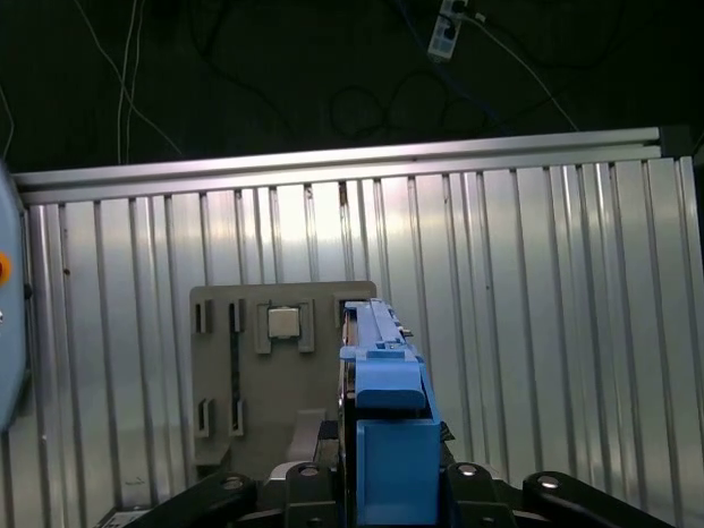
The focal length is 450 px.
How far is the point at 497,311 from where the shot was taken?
0.521 meters

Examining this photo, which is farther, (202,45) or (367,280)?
(202,45)

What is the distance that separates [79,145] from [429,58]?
1085 millimetres

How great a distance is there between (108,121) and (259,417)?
1204mm

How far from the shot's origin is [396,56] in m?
1.374

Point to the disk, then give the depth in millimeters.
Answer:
(382, 376), 115 millimeters

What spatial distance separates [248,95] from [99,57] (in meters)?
0.467

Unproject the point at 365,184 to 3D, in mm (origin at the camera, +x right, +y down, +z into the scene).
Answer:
(16, -92, 521)

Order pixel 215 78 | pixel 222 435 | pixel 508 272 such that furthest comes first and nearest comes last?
pixel 215 78, pixel 508 272, pixel 222 435

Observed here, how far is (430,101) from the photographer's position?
4.509ft

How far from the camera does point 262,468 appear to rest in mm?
496

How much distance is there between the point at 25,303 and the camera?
48.1cm

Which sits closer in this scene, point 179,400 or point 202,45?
point 179,400

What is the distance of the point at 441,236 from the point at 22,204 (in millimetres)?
465

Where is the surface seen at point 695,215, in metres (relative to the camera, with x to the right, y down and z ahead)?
(0.411, -0.058, 0.534)

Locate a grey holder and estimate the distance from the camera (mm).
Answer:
(229,365), 491 mm

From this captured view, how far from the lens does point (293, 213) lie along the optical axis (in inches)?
20.35

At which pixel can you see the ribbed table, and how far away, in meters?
(558, 331), 0.522 meters

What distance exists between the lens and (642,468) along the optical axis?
1.702 ft

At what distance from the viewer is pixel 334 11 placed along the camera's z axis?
1369mm
